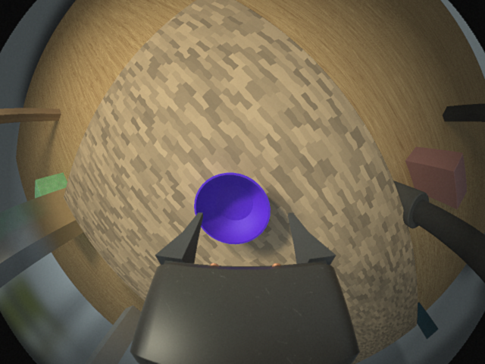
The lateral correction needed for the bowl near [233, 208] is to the left.
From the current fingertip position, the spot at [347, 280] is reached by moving 0.250 metres to the right, 0.261 metres down and 0.039 metres forward.
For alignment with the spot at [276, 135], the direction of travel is right.
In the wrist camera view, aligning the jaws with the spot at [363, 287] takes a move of 0.316 metres to the right and 0.296 metres down.
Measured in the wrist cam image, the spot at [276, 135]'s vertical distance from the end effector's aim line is 0.035 metres up.
